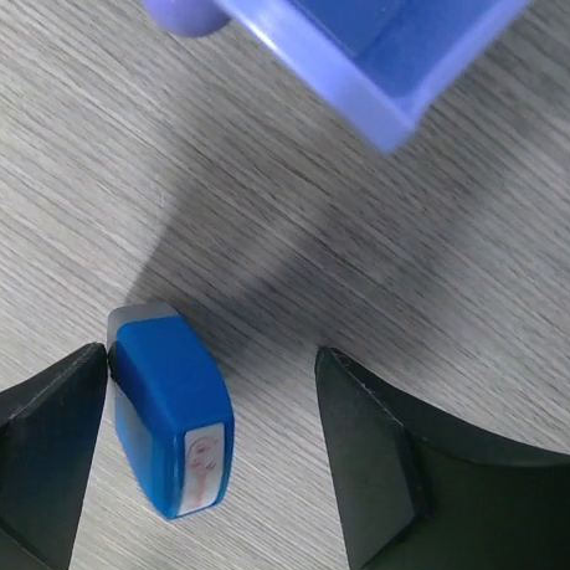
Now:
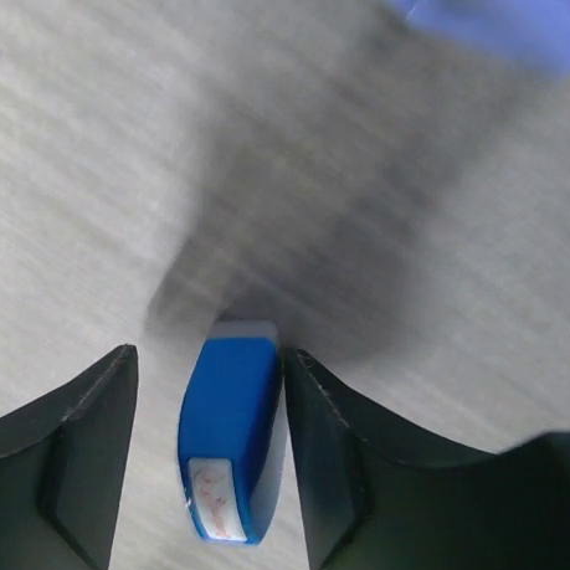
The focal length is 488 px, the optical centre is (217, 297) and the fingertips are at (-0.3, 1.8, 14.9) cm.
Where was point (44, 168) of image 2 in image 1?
[16, 200]
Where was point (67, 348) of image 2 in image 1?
[34, 368]
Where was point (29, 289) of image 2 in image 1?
out of view
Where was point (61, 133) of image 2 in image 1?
[32, 169]
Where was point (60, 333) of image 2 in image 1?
[28, 354]
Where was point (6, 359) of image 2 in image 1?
out of view
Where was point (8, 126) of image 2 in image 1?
out of view
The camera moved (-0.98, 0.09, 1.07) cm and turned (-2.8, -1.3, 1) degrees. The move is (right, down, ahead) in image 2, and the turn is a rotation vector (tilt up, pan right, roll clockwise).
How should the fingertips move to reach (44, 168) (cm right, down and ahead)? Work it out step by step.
In image 1: (16, 200)
Lens distortion: small
Without the rotation = (16, 200) rotated by (2.8, 1.3, -1) degrees = (25, 179)
Disparity in x = 25 − 44 = -19 px
Pixels from centre = 25 − 217 = -192 px
Depth = (focal length × move right − pixels from centre × move ahead) ÷ disparity = (488 × (-0.98) − (-192) × 1.07) ÷ (-19) = (-478.24 − (-205.44)) ÷ (-19) = -272.8 ÷ (-19) = 14.4 cm
Right of the camera = (x − centre x) × depth ÷ focal length = (44 − 217) × 14.4 ÷ 488 = -5.1 cm
Down from the camera = (y − centre y) × depth ÷ focal length = (168 − 297) × 14.4 ÷ 488 = -3.8 cm
From the fingertips = (right, down, depth) − fingertips = (-5.1, -3.8, 14.4) − (-0.3, 1.8, 14.9) = (-4.8, -5.6, -0.5) cm
Is that point where the fingertips would close? no
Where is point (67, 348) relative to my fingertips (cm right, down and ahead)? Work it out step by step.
In image 1: (34, 368)
Lens distortion: small
Without the rotation = (34, 368) rotated by (2.8, 1.3, -1) degrees = (49, 346)
Disparity in x = 49 − 67 = -18 px
Pixels from centre = 49 − 217 = -168 px
Depth = (focal length × move right − pixels from centre × move ahead) ÷ disparity = (488 × (-0.98) − (-168) × 1.07) ÷ (-18) = (-478.24 − (-179.76)) ÷ (-18) = -298.48 ÷ (-18) = 16.6 cm
Right of the camera = (x − centre x) × depth ÷ focal length = (67 − 217) × 16.6 ÷ 488 = -5.1 cm
Down from the camera = (y − centre y) × depth ÷ focal length = (348 − 297) × 16.6 ÷ 488 = 1.7 cm
From the fingertips = (right, down, depth) − fingertips = (-5.1, 1.7, 16.6) − (-0.3, 1.8, 14.9) = (-4.8, -0.1, 1.7) cm
Is that point where the fingertips would close? maybe
